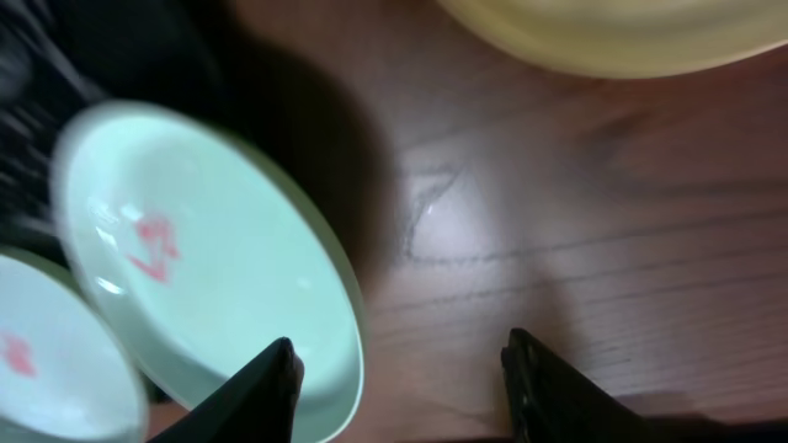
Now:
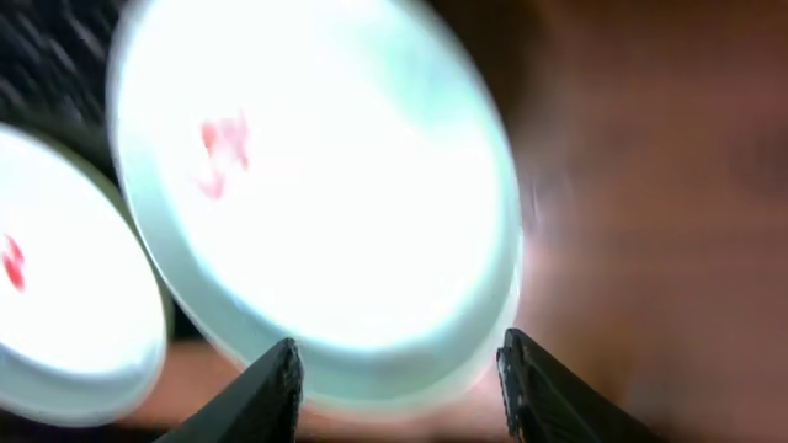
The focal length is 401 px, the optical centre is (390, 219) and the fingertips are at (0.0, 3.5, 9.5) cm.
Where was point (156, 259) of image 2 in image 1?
[123, 334]
